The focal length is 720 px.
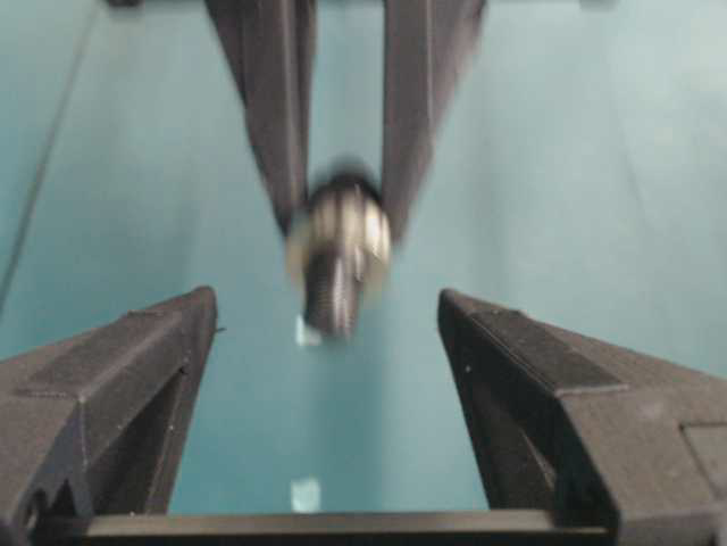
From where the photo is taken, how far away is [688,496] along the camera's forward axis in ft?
0.25

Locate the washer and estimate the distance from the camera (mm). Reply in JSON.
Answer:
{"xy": [341, 232], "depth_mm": 159}

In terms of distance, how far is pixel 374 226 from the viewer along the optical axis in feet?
0.53

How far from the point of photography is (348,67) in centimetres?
37.8

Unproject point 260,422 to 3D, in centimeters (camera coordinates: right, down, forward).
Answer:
(-3.4, 5.9, 27.7)

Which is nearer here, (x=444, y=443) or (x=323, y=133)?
(x=444, y=443)

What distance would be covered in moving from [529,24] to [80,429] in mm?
377

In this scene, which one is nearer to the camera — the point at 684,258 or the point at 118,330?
the point at 118,330

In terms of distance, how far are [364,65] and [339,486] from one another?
21.9cm

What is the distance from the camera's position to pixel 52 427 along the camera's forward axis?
90 millimetres

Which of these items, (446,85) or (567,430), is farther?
(446,85)

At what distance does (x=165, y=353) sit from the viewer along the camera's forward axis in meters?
0.13

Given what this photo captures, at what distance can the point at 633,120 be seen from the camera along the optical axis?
14.79 inches

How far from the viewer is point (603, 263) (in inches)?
12.90

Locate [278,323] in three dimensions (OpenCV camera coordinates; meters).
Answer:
(-0.029, 0.023, 0.298)

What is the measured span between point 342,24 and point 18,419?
0.34 m

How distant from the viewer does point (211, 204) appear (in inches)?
12.82

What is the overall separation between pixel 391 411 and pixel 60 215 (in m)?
0.17
